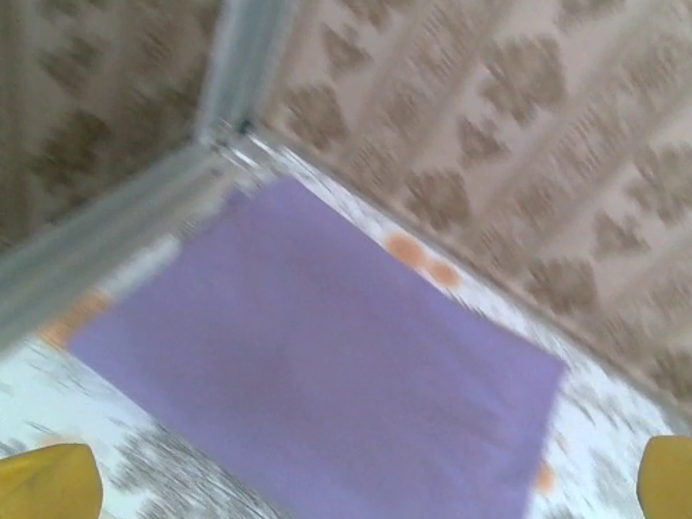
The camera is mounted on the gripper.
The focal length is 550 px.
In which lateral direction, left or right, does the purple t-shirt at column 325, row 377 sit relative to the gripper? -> Left
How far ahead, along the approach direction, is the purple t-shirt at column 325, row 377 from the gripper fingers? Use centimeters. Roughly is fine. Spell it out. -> Twenty-one centimetres
